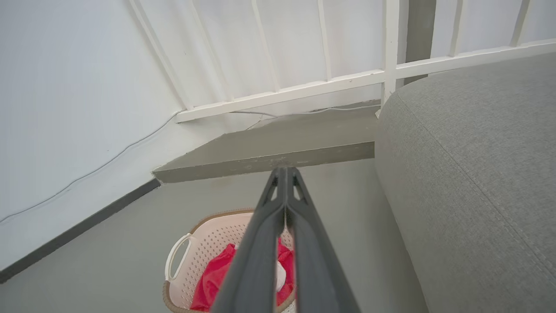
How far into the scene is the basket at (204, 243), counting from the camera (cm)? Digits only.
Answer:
54.2
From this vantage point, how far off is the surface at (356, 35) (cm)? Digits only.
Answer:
77.6
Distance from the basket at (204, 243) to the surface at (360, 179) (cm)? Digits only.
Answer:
50.2
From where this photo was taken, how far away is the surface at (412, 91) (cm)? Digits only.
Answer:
41.2
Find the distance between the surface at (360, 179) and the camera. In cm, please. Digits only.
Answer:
69.1
